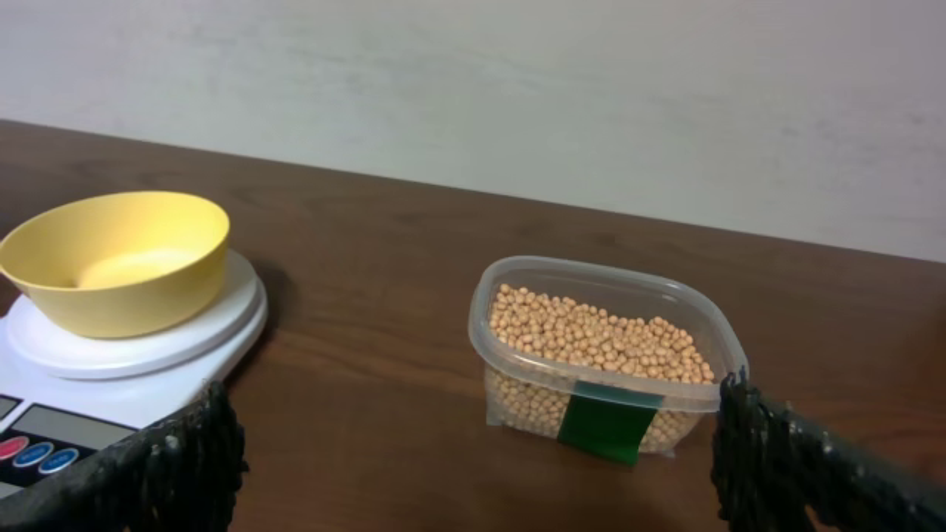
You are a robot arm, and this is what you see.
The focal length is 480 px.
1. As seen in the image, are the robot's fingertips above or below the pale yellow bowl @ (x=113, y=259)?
Below
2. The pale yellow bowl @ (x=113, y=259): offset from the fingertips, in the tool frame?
Left 23.7 centimeters / down 5.7 centimeters / forward 21.4 centimeters
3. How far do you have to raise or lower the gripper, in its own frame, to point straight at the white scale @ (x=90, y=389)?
Down 9.9 centimeters
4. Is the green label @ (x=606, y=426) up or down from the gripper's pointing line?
Down
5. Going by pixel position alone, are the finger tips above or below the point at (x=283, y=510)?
Above
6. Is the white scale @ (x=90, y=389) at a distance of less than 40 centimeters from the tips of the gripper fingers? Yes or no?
Yes
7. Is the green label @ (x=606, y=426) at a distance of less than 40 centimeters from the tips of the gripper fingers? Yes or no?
Yes
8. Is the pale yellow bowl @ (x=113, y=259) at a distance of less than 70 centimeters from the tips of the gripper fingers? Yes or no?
Yes
